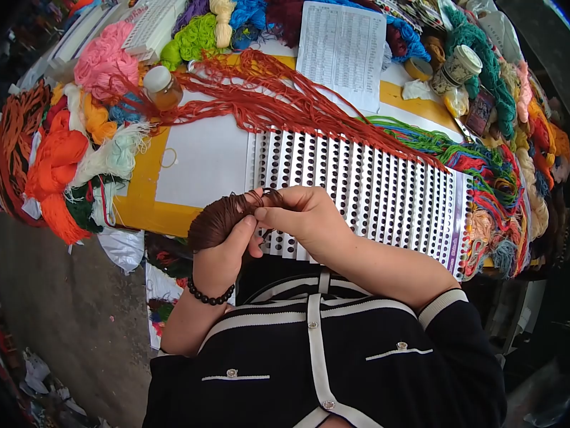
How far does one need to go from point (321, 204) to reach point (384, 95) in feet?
1.323

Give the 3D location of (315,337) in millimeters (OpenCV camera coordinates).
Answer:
(34, 142, 226)

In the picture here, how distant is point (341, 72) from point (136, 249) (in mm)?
997

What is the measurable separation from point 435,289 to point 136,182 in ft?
1.999

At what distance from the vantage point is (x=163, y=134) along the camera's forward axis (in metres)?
0.435

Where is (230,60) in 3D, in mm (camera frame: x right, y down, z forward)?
(-141, -394, 456)

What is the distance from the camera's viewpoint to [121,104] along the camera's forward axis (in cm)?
38.8

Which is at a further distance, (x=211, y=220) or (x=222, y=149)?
(x=222, y=149)

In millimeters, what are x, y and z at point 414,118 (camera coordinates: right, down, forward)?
(330, -244, 455)

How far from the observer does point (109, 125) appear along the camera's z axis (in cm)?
37.1

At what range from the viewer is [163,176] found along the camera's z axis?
1.385 ft

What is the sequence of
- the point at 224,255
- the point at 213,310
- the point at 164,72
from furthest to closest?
the point at 164,72, the point at 213,310, the point at 224,255

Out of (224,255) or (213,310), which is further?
(213,310)

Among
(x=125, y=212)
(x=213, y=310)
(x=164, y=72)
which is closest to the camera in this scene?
(x=213, y=310)

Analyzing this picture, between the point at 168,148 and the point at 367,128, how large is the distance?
436mm

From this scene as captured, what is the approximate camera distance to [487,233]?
1.225 feet

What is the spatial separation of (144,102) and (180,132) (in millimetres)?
149

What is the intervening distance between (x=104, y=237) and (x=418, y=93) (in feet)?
4.090

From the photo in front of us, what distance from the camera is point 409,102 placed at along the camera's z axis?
0.455 m

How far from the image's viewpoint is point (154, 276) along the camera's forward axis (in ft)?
3.299

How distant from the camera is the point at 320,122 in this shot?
0.425 m

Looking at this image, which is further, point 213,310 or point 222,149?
point 222,149

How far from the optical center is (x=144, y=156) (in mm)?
426
